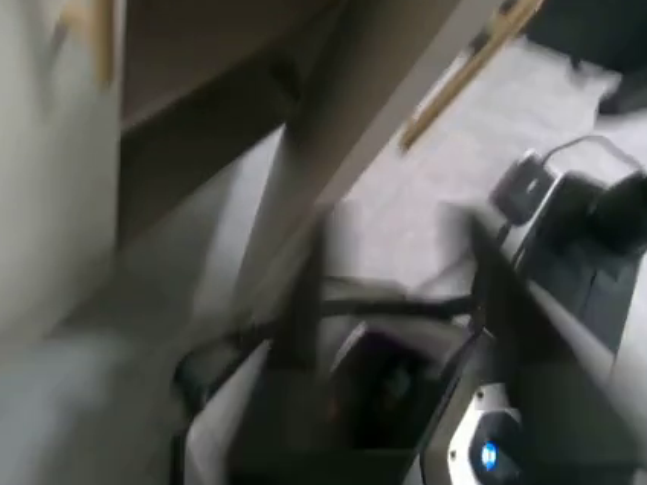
* **the surface at (205, 63) ↔ the surface at (247, 345) distance:** 13 inches
* **camera range to the surface at (159, 334):** 31 inches
* **nearer of the surface at (446, 432) and the surface at (232, 46):** the surface at (446, 432)
* **dist the surface at (171, 330) to the surface at (446, 432):** 20 inches
* **more remote of the surface at (205, 63) and the surface at (171, 330):** the surface at (171, 330)
* **more remote of the surface at (605, 281) and the surface at (247, 345):** the surface at (247, 345)
